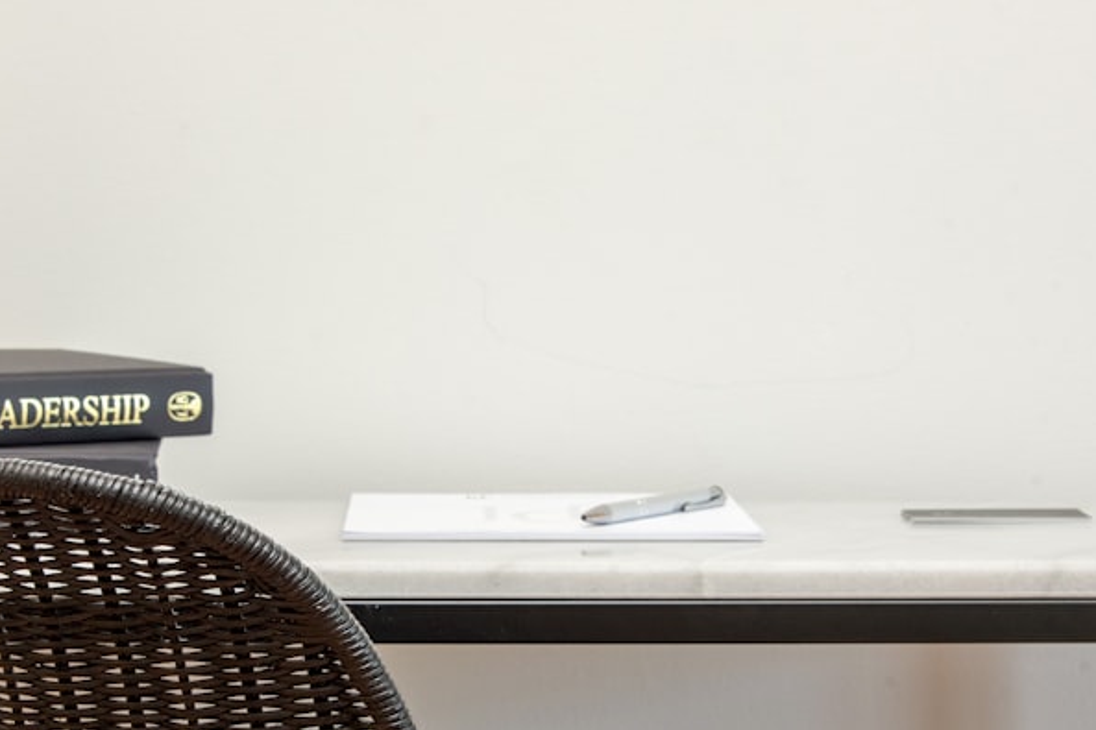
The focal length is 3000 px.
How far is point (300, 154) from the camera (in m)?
1.765
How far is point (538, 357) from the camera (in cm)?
178.1
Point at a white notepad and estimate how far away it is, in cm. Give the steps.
Location: (529, 518)
Edge pixels: (344, 514), (755, 522)
Span in pixels = sqrt((755 - 344)^2 + (522 - 514)^2) = 411 px
Physical span ≈ 21.8 cm
Distance = focal length * physical span / span in pixels = 3000 * 21.8 / 411 = 159.1 cm
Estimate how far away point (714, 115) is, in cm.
176.2
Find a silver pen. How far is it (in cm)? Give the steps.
Location: (653, 505)
Edge pixels: (583, 516), (721, 494)
Span in pixels = sqrt((721 - 583)^2 + (516 - 494)^2) = 140 px
Physical span ≈ 7.4 cm
Distance = focal length * physical span / span in pixels = 3000 * 7.4 / 140 = 158.6 cm
